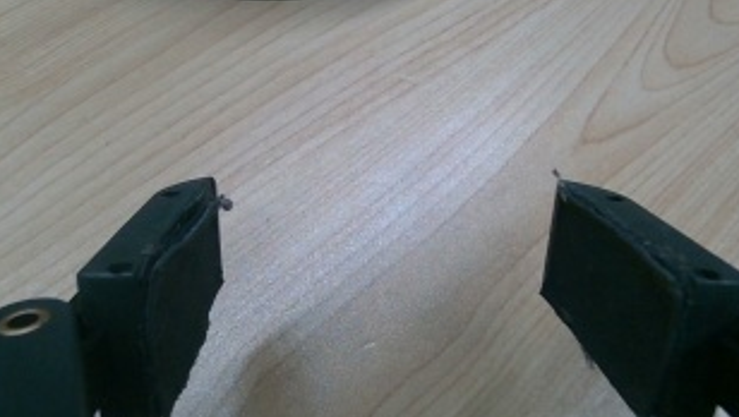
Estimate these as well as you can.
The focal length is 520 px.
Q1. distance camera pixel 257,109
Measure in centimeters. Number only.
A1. 15.6

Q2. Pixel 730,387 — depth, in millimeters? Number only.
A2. 70

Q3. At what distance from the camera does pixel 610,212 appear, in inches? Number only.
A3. 3.4

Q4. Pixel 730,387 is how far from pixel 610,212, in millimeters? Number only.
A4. 28

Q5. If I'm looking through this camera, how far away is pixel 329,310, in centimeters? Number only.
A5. 12.3

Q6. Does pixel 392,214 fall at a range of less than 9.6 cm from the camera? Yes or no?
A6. No.

